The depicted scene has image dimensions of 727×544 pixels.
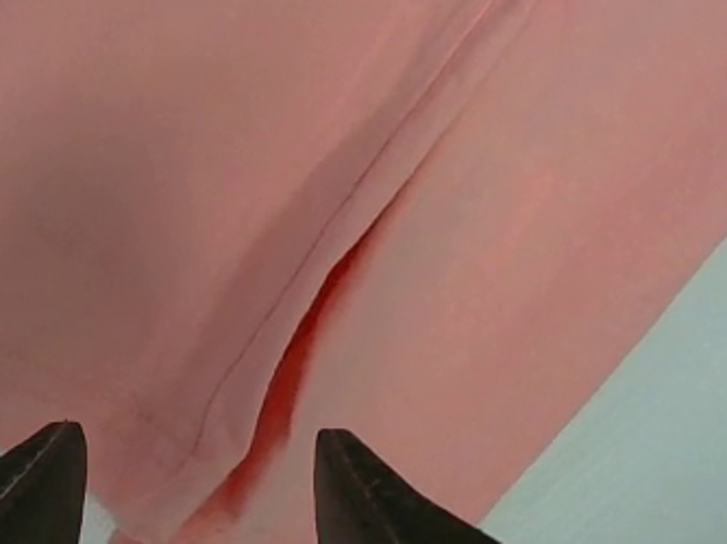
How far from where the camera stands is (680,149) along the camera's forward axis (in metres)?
0.245

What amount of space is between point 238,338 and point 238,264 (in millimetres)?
19

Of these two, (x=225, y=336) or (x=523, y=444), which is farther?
(x=523, y=444)

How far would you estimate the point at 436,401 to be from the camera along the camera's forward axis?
0.238 m

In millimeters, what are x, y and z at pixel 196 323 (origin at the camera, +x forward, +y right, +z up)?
(211, -42, -13)

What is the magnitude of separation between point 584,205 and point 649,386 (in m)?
0.062

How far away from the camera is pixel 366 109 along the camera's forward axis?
0.213 metres

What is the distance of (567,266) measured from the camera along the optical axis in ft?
0.794

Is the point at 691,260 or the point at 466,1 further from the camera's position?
the point at 691,260

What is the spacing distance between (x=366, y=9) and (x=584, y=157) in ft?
0.232

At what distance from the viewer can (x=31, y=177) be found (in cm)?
19.1

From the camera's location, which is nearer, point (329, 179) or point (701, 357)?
point (329, 179)

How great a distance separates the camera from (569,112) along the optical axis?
23.1 cm

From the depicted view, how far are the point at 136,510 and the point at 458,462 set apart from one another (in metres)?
0.092

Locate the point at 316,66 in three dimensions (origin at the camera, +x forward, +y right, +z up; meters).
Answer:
(0.207, -0.012, 0.048)

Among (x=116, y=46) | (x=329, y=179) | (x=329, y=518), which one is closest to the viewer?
(x=329, y=518)

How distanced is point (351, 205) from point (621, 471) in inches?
4.84

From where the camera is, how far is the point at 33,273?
196mm

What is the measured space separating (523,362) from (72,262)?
4.96 inches

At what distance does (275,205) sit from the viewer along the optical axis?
21.1 centimetres

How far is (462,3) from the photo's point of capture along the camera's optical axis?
0.215 meters

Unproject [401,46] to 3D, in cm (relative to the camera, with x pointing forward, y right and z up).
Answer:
(21.3, 0.8, 5.4)

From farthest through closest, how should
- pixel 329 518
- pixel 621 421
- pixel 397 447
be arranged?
pixel 621 421
pixel 397 447
pixel 329 518
